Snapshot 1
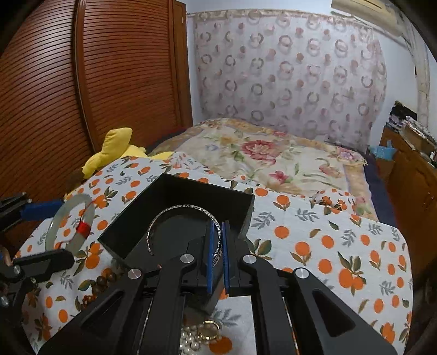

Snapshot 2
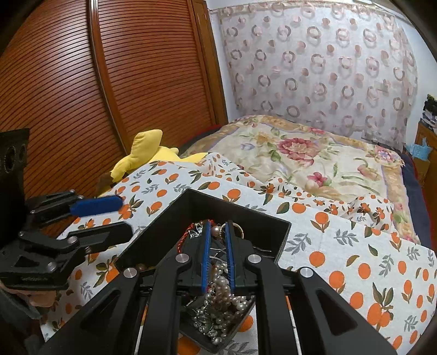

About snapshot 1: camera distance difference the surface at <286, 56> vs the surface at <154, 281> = 123.1 centimeters
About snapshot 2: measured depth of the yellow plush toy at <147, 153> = 55.9 centimeters
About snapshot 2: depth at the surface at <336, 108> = 132.0 centimeters
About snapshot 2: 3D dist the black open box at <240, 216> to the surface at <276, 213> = 7.7 centimeters
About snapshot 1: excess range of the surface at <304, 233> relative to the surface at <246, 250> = 11.1 centimeters
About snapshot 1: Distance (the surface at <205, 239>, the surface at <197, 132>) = 111.3 centimeters
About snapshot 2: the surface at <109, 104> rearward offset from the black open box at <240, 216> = 42.8 centimeters
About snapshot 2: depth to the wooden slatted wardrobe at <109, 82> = 55.6 centimeters
